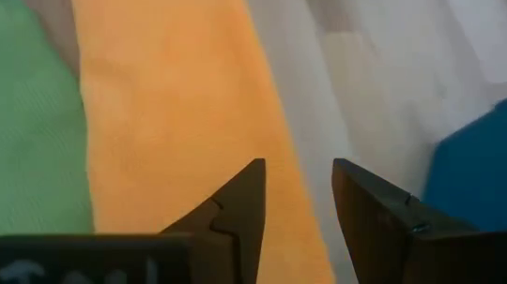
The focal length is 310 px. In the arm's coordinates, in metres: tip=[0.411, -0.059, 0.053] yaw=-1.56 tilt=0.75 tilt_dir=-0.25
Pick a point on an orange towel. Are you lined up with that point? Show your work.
Orange towel: at (185, 115)
Going straight down, the gripper lands at: (263, 189)
Offset right in the picture: about -0.044 m
Offset up in the picture: about 0.035 m
Picture right, in the arm's axes = (cos(yaw), sin(yaw)) = (cos(-1.56), sin(-1.56)) = (0.011, -1.000)
Picture up, in the arm's axes = (-sin(yaw), cos(yaw)) = (1.000, 0.011)
Move = offset right * picture right + offset up * picture up = -0.044 * (0.011, -1.000) + 0.035 * (1.000, 0.011) = (0.035, 0.044) m
Target = tip + move = (0.411, -0.059) + (0.035, 0.044) = (0.446, -0.015) m
Distance to move = sqrt(0.035^2 + 0.044^2) = 0.056 m
Lined up (within 0.02 m)? 0.056 >= 0.02, so no
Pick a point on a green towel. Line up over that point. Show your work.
Green towel: at (28, 179)
Going straight down, the gripper lands at: (263, 189)
Offset right in the picture: about -0.113 m
Offset up in the picture: about 0.001 m
Picture right, in the arm's axes = (cos(yaw), sin(yaw)) = (cos(-1.56), sin(-1.56)) = (0.011, -1.000)
Picture up, in the arm's axes = (-sin(yaw), cos(yaw)) = (1.000, 0.011)
Move = offset right * picture right + offset up * picture up = -0.113 * (0.011, -1.000) + 0.001 * (1.000, 0.011) = (0.000, 0.113) m
Target = tip + move = (0.411, -0.059) + (0.000, 0.113) = (0.411, 0.054) m
Distance to move = sqrt(0.000^2 + 0.113^2) = 0.113 m
Already lined up (within 0.02 m)? 0.113 >= 0.02, so no
